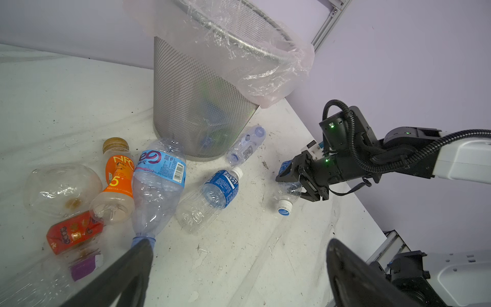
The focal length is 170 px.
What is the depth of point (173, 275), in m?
0.277
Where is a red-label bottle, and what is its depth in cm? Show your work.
Position in the image: (74, 233)
Endpoints: (69, 218), (80, 243)
Span in the image = sqrt((80 - 69)**2 + (243 - 218)**2) = 27 px
Actual span ~ 3.3 cm
Distance from the camera = focal length * actual span / span in the image = 170 * 3.3 / 27 = 20.8 cm
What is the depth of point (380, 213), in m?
0.642
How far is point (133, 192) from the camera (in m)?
0.277
